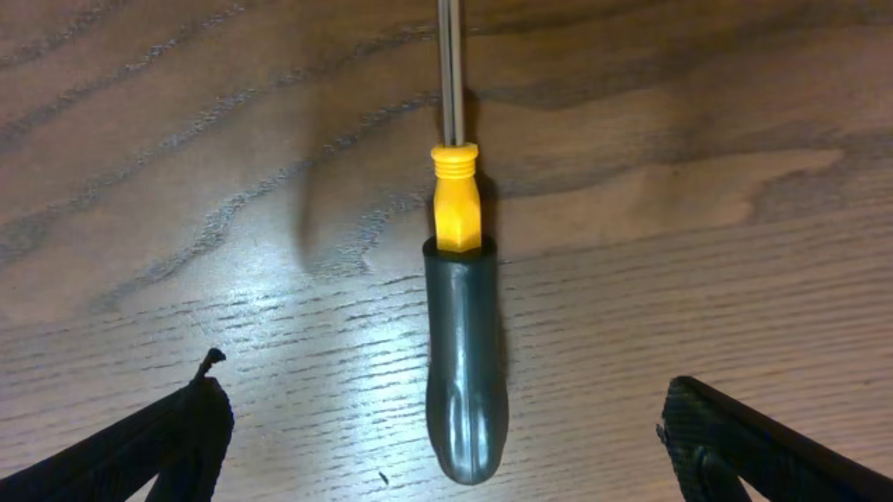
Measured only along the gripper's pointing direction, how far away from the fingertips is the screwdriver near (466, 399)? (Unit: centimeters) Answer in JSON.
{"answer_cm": 2.0}
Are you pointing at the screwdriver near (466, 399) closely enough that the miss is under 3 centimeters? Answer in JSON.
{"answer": true}
